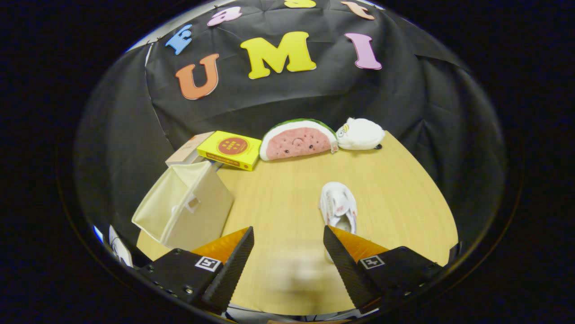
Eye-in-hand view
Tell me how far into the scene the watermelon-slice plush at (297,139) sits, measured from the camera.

51.0 cm

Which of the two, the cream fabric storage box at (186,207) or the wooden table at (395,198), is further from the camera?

the wooden table

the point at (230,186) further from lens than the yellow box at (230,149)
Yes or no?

no

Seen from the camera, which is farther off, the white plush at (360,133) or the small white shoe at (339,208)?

the white plush

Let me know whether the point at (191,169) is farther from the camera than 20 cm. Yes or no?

yes

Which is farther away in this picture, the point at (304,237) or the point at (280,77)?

the point at (280,77)

